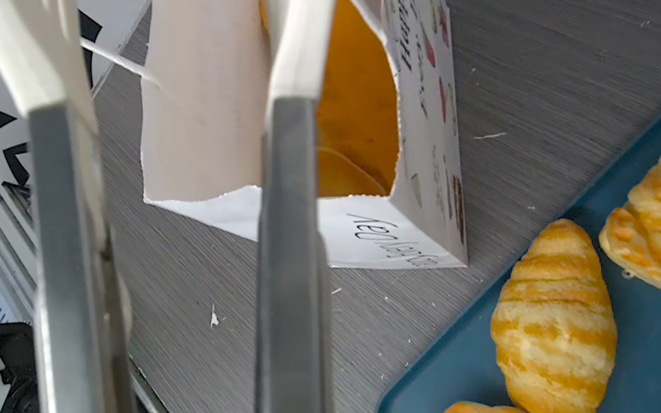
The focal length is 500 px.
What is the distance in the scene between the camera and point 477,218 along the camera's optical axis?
1.454ft

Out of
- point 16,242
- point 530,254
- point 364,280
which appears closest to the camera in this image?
point 530,254

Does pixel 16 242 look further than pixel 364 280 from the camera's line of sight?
Yes

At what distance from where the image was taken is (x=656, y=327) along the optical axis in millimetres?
393

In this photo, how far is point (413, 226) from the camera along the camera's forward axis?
257mm

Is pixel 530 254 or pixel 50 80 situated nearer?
pixel 50 80

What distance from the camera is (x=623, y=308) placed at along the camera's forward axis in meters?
0.399

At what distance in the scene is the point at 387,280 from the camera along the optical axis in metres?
0.455

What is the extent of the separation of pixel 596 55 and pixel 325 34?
1.380ft

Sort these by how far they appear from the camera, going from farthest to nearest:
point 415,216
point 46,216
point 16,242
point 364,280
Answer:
point 16,242
point 364,280
point 415,216
point 46,216

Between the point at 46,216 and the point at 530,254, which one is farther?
the point at 530,254

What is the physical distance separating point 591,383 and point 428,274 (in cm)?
12.3

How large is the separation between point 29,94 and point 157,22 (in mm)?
213

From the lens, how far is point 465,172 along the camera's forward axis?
45.1 centimetres

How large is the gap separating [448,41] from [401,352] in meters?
0.244

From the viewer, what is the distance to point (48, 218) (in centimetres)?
5.9

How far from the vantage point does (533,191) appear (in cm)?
43.5

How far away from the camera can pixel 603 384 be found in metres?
0.373

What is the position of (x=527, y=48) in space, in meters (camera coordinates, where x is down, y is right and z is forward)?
(-0.121, 0.152, 0.455)

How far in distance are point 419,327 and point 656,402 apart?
144 millimetres

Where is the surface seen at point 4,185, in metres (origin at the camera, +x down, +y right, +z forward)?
(-0.026, -0.471, 0.645)

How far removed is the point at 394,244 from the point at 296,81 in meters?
0.246

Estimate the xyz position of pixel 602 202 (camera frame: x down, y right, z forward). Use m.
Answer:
(-0.004, 0.183, 0.416)
